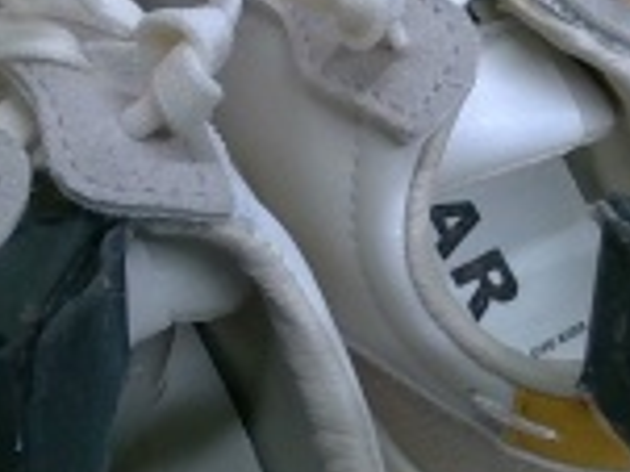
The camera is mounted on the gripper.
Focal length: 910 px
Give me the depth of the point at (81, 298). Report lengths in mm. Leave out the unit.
74
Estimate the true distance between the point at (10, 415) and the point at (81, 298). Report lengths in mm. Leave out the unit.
13
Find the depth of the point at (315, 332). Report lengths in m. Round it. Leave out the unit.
0.10
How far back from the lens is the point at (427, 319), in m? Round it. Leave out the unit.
0.12
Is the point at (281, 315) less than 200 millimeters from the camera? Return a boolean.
True
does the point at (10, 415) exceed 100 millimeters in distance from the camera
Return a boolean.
False
